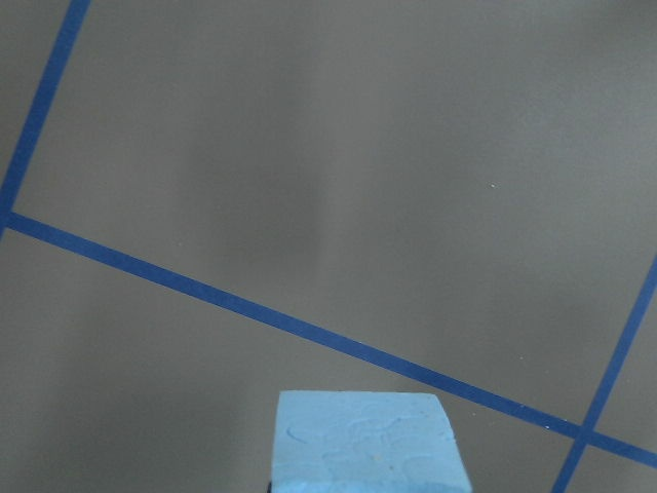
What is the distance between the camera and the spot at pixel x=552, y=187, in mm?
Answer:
about 308 millimeters
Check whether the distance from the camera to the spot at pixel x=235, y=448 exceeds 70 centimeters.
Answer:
nope
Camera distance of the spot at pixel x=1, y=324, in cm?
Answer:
about 28.3 centimeters
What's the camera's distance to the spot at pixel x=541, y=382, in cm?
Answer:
about 32.4 centimeters
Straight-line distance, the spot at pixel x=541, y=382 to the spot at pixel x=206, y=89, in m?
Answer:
about 0.287 meters
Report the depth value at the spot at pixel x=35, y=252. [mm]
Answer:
about 280 millimeters
